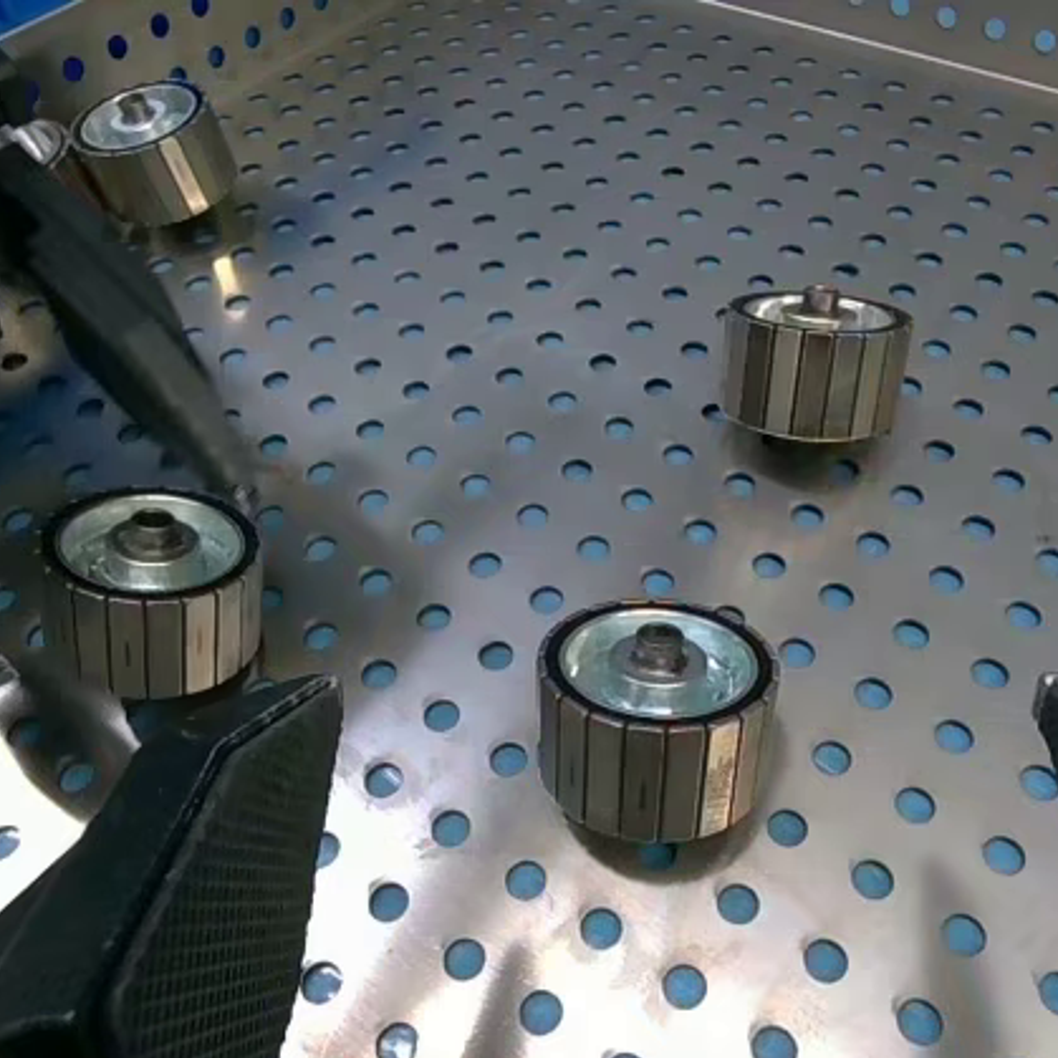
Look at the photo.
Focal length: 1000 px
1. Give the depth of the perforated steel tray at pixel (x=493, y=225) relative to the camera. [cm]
About 25.9 cm from the camera.
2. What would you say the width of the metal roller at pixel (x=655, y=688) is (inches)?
My estimate is 1.3 in.
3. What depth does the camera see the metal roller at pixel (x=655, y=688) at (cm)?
About 14.2 cm.
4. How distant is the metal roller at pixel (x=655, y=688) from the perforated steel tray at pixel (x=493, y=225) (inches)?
Roughly 6.5 in in a straight line.
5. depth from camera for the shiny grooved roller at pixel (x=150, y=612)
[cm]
I'd estimate 15.4 cm.
